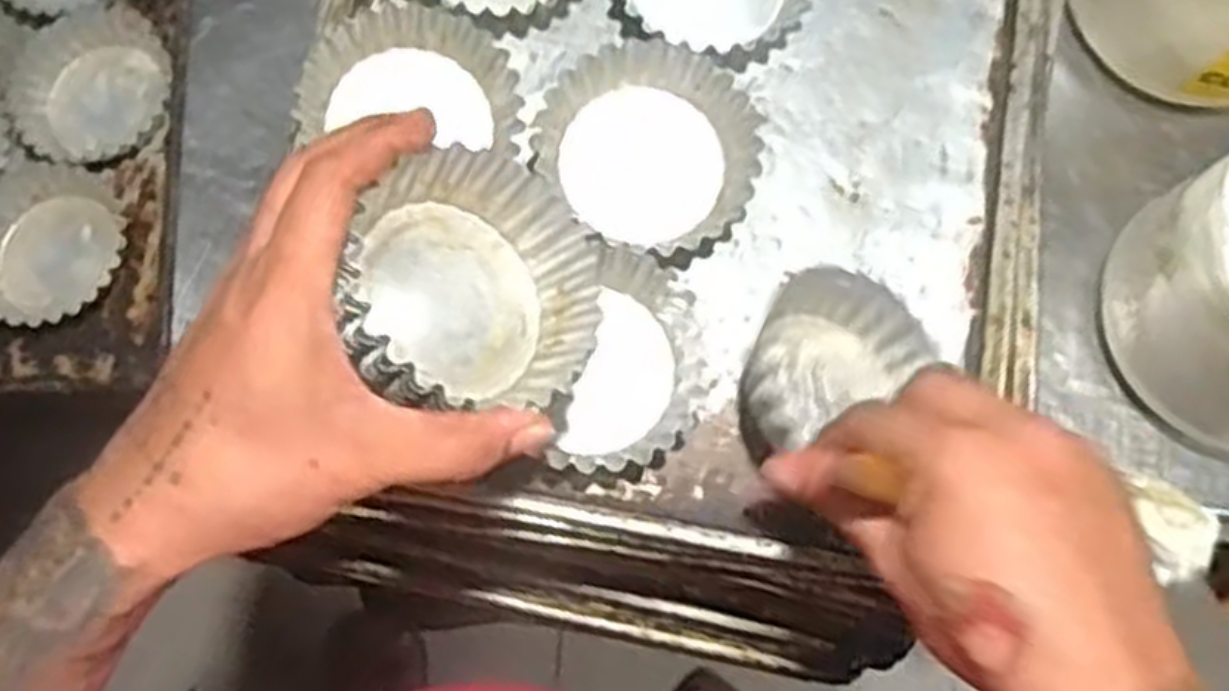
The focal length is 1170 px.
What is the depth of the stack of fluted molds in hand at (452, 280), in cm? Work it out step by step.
Endpoints: (467, 150), (467, 410)
Real size ~ 9.7 cm
Size in the image = 410 - 150 = 260 px
Distance = focal length * real size / size in the image = 1170 * 9.7 / 260 = 43.6 cm
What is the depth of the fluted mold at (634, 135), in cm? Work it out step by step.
Endpoints: (533, 146), (762, 146)
Real size ~ 10.5 cm
Size in the image = 762 - 533 = 229 px
Distance = focal length * real size / size in the image = 1170 * 10.5 / 229 = 53.6 cm
